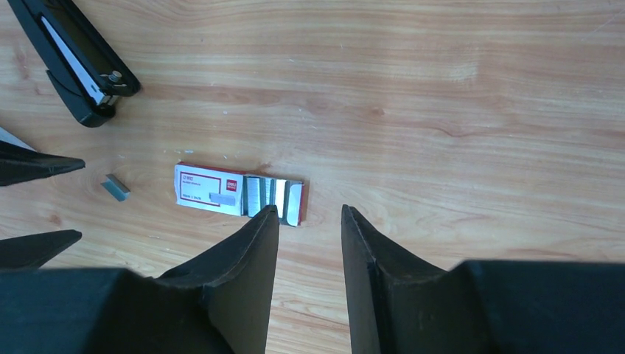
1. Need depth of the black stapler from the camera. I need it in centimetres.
28.2 centimeters
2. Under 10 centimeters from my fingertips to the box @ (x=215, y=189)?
no
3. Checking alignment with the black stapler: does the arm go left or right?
left
